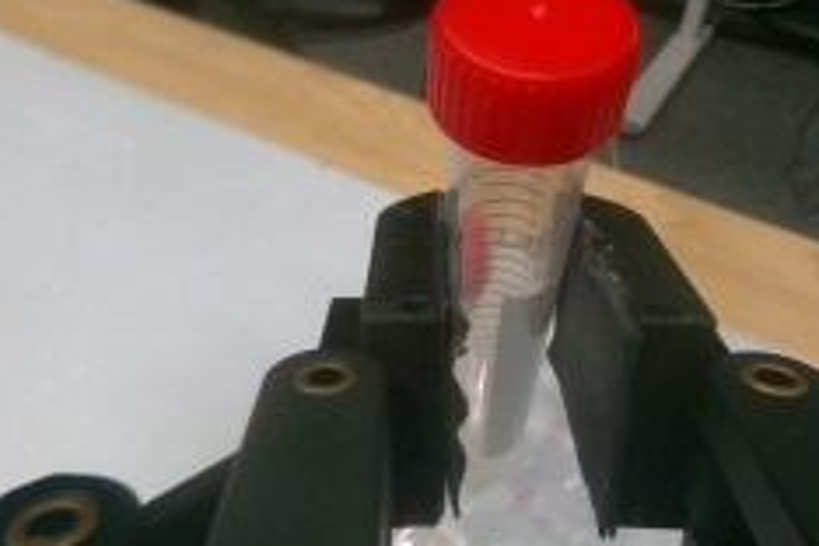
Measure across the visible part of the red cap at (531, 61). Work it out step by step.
Real span ≈ 1.6 cm
Endpoints: (432, 61), (635, 61)
Span in the image = 635 − 432 = 203 px
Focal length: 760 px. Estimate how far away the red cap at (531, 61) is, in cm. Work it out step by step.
Depth = focal length × real span / span in the image = 760 × 1.6 / 203 = 6.0 cm
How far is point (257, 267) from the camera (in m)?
0.340
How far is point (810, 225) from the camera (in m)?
1.270
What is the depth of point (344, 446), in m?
0.060
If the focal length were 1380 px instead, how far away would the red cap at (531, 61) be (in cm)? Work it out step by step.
Depth = focal length × real span / span in the image = 1380 × 1.6 / 203 = 10.9 cm
